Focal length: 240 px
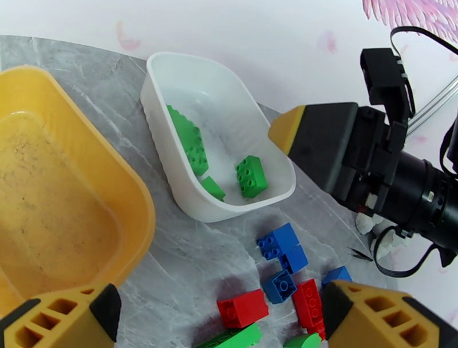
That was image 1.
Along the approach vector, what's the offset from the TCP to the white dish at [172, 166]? Still 0.169 m.
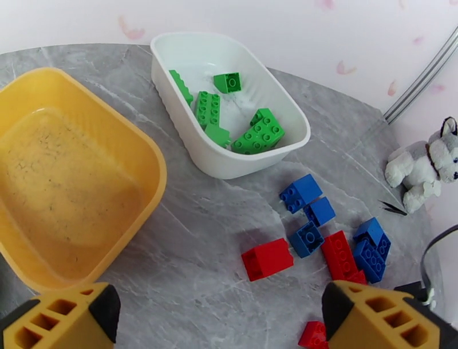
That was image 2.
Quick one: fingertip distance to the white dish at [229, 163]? My estimate: 0.165 m.
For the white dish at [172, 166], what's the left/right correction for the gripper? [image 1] For the white dish at [172, 166]: 0.054 m left.
